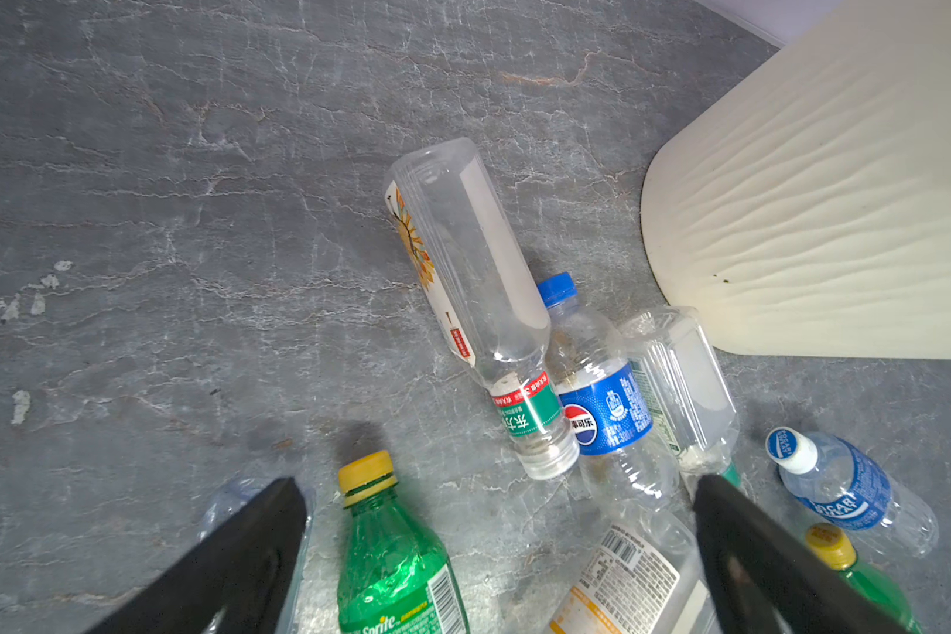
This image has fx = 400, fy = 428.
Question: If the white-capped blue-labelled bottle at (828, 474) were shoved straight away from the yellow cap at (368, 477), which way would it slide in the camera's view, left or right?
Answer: right

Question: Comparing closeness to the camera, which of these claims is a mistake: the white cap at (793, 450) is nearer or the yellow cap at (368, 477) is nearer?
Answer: the white cap is nearer

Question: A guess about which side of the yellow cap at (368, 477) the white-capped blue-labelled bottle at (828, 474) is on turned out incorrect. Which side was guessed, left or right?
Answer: left

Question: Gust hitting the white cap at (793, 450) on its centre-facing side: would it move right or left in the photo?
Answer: right

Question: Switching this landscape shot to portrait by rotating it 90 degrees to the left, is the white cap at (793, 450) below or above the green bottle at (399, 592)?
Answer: above

